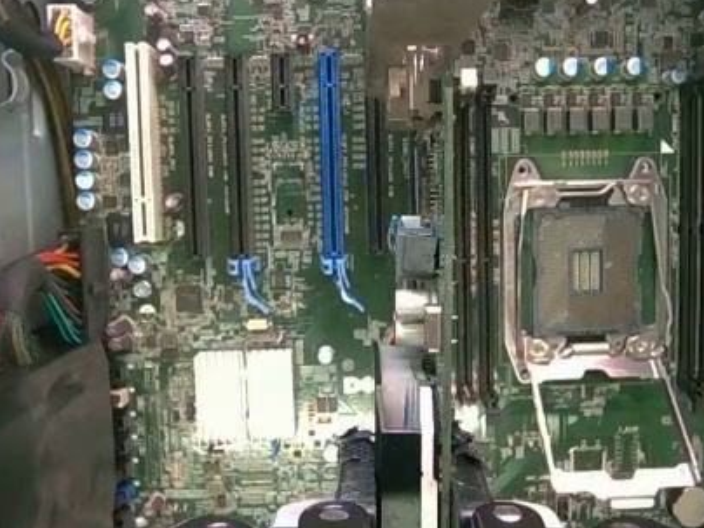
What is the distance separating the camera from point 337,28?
30.4 centimetres

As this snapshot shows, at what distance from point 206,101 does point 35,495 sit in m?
0.172

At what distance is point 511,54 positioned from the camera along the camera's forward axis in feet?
0.998

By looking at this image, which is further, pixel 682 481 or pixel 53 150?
pixel 53 150

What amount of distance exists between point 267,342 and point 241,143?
0.091 meters

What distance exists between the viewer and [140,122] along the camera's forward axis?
0.298 metres

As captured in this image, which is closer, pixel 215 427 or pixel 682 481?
pixel 682 481

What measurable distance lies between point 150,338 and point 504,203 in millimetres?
173

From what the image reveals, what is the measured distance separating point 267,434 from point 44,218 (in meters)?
0.136

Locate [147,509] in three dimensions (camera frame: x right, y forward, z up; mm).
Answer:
(-94, 318, -112)

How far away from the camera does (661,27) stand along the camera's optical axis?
303 mm

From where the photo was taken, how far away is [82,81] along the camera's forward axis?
0.307 meters

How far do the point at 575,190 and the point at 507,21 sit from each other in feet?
0.270

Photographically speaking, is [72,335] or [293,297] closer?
[72,335]

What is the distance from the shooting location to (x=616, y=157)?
308mm

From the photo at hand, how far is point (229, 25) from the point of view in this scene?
1.000 ft

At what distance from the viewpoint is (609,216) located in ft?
1.016

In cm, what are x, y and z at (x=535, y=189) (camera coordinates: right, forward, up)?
(8.3, 30.8, 3.4)

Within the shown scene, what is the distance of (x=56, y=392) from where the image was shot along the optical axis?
248mm

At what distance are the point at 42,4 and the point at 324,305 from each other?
18.1cm

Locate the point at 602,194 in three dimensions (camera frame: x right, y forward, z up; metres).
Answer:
(0.114, 0.309, 0.032)
